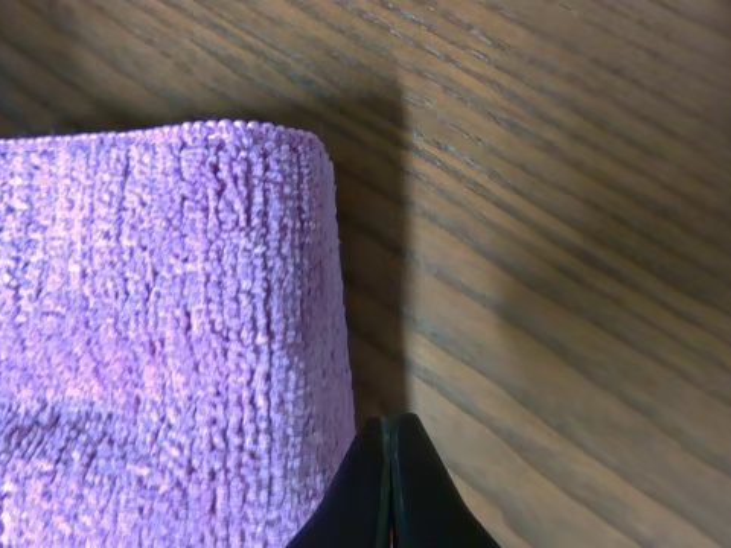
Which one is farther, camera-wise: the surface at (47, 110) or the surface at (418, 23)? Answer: surface at (47, 110)
